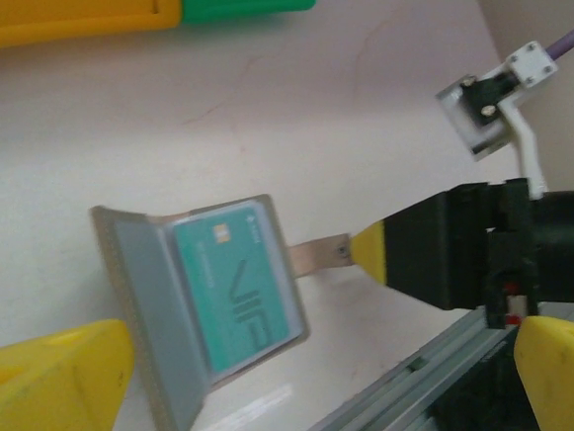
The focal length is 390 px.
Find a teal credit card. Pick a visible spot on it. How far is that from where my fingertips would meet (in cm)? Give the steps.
Where the fingertips would meet: pixel (323, 337), depth ≈ 9.4 cm
Teal credit card: pixel (238, 275), depth ≈ 24.3 cm
Forward = object depth - fingertip depth = 24.3 - 9.4 = 14.9 cm
Right of the fingertips ≈ -5.0 cm
Down from the fingertips ≈ 1.6 cm
Distance = √(forward² + right² + down²) = √(14.9² + (-5.0)² + 1.6²) = 15.8 cm
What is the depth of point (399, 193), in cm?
36.1
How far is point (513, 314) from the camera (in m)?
0.17
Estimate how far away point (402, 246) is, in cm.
20.4
